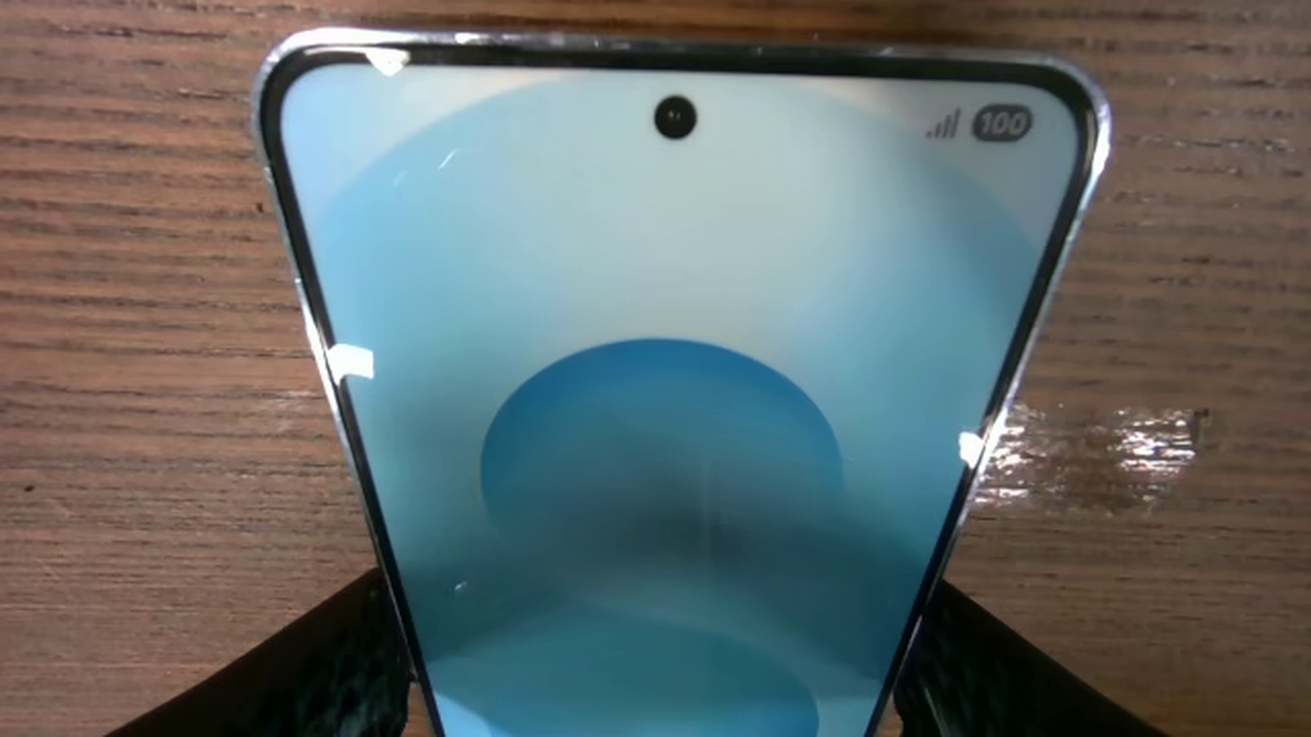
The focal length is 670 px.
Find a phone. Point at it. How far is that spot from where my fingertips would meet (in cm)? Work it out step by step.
Where the fingertips would meet: pixel (650, 605), depth ≈ 9.5 cm
Phone: pixel (677, 258), depth ≈ 5.9 cm
Ahead = object depth - fingertip depth = 5.9 - 9.5 = -3.6 cm
Right of the fingertips ≈ 0.3 cm
Down from the fingertips ≈ -4.4 cm
Distance = sqrt(ahead^2 + right^2 + down^2) = sqrt((-3.6)^2 + 0.3^2 + (-4.4)^2) = 5.7 cm
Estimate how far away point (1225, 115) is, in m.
0.063
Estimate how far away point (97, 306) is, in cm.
7.4
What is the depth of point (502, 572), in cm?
8.0
